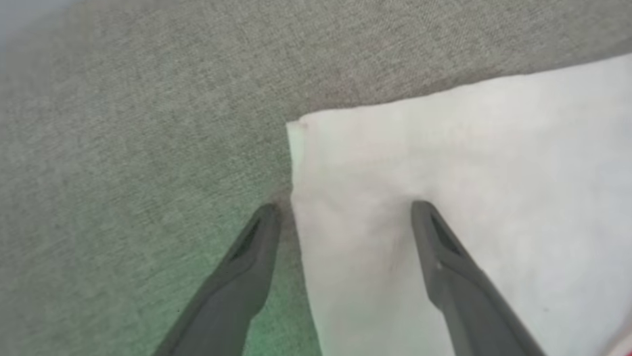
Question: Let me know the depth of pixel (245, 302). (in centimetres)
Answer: 7.8 centimetres

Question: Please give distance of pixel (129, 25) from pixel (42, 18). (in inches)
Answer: 1.6 inches

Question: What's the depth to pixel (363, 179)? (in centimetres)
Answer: 10.9 centimetres

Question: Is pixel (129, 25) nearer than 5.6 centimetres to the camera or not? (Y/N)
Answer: N

